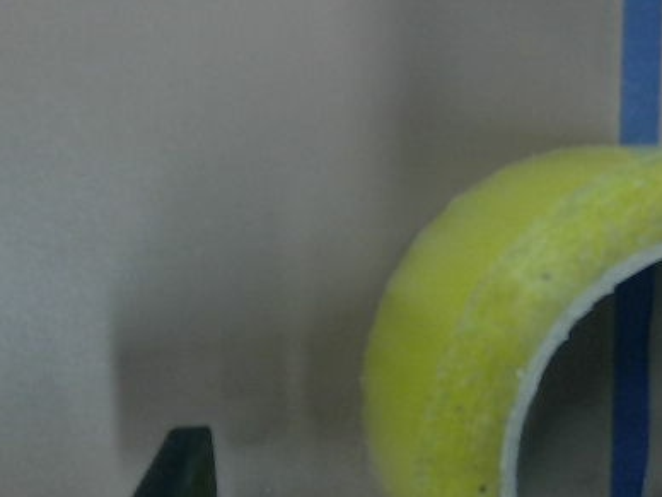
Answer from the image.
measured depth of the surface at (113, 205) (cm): 16.5
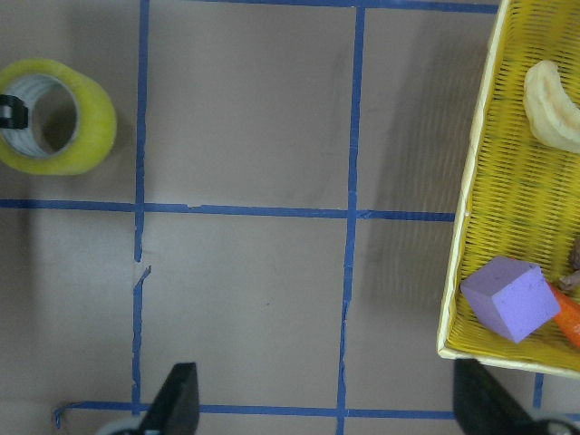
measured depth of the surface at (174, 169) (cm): 48.1
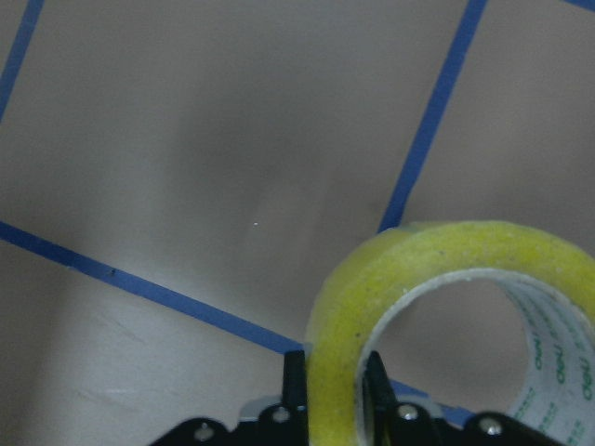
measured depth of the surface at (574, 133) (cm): 23.2
